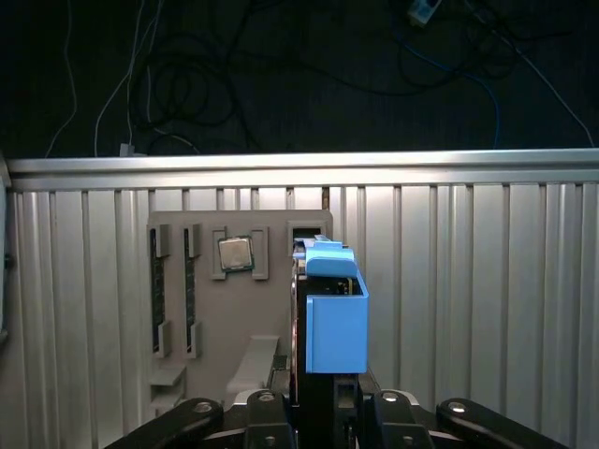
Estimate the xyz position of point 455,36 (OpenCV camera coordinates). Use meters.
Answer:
(0.516, -0.637, 1.212)

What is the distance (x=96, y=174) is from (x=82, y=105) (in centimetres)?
108.5

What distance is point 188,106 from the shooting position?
4.166 ft

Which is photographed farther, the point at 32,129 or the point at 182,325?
the point at 32,129

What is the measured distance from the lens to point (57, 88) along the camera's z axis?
1.30m

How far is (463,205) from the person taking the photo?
16.13 inches

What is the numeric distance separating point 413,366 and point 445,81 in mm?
1091

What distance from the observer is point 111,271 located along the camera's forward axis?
1.413 ft

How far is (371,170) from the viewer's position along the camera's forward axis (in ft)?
1.35

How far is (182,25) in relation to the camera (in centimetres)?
126.1

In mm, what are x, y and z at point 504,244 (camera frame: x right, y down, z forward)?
(229, 17, 410)

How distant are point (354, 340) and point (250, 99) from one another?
49.36 inches

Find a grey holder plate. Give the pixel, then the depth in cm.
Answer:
(239, 319), 41.7 cm

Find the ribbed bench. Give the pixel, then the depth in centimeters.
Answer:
[468, 299], 41.4 centimeters

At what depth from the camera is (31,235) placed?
0.43m

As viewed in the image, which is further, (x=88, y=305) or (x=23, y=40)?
(x=23, y=40)

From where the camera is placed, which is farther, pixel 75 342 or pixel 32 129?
pixel 32 129

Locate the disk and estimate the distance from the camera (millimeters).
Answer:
(336, 323), 109 millimeters

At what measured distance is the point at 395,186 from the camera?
41.5cm

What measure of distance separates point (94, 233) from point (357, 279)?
0.40 metres
